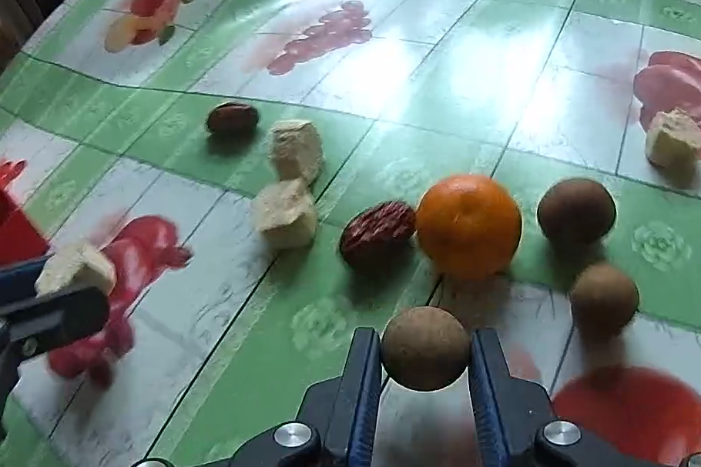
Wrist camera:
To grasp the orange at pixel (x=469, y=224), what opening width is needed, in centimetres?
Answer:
3.2 cm
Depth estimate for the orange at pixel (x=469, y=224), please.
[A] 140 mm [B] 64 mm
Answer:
[A] 140 mm
